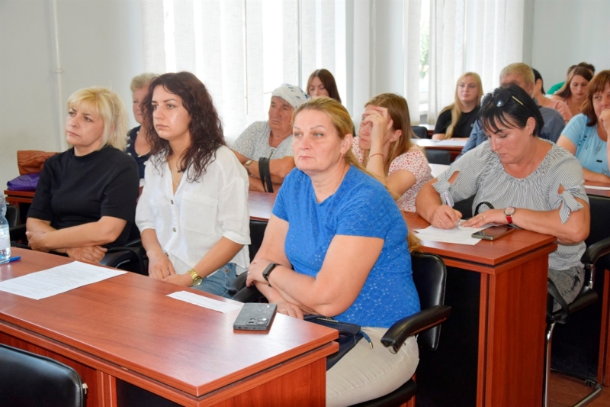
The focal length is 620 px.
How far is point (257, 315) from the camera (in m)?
1.525
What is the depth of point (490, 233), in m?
2.344
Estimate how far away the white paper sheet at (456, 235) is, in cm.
238.1
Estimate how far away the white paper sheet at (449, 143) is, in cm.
549.2
